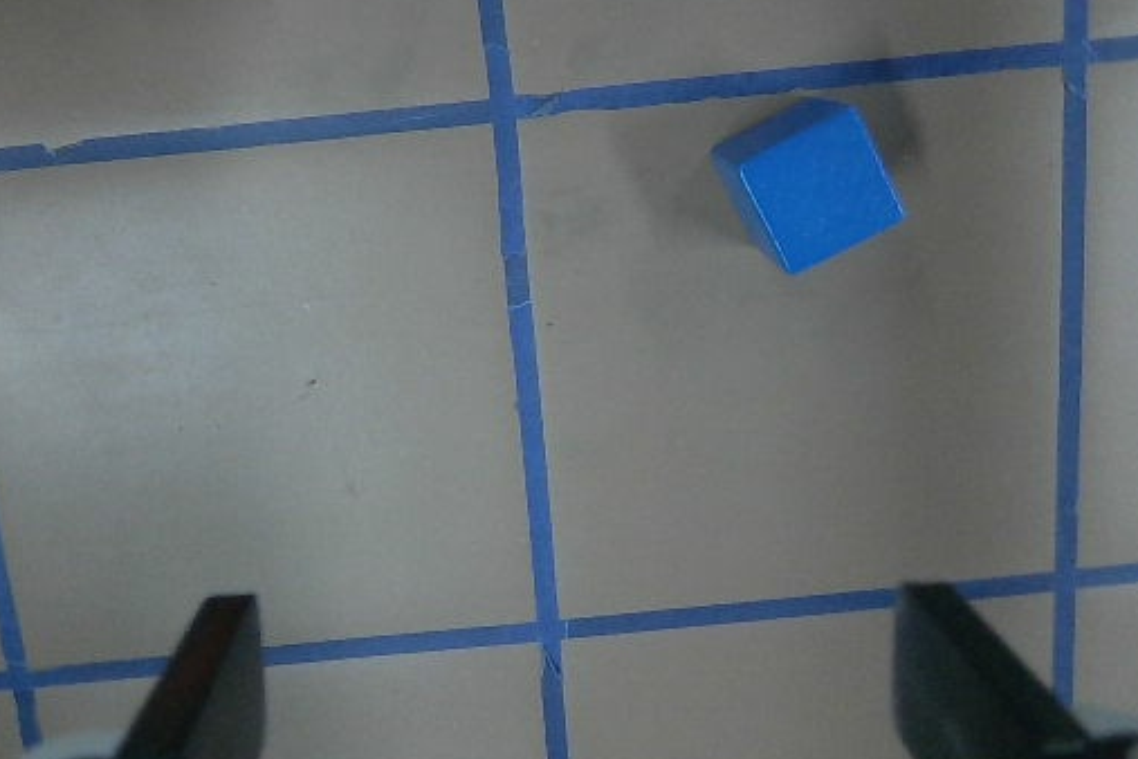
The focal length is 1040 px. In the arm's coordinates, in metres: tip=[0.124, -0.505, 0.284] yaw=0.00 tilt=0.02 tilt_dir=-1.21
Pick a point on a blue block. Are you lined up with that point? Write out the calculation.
Blue block: pixel (806, 178)
Where the gripper would land: (518, 282)
Offset right in the image: about 0.106 m
Offset up in the image: about 0.047 m
Image right, in the arm's axes = (cos(yaw), sin(yaw)) = (cos(0.00), sin(0.00)) = (1.000, 0.000)
Image up, in the arm's axes = (-sin(yaw), cos(yaw)) = (0.000, 1.000)
Move = offset right * image right + offset up * image up = 0.106 * (1.000, 0.000) + 0.047 * (0.000, 1.000) = (0.106, 0.047) m
New position = tip + move = (0.124, -0.505) + (0.106, 0.047) = (0.230, -0.458) m
Distance to move = sqrt(0.106^2 + 0.047^2) = 0.116 m
Lined up (within 0.02 m)? 0.116 >= 0.02, so no
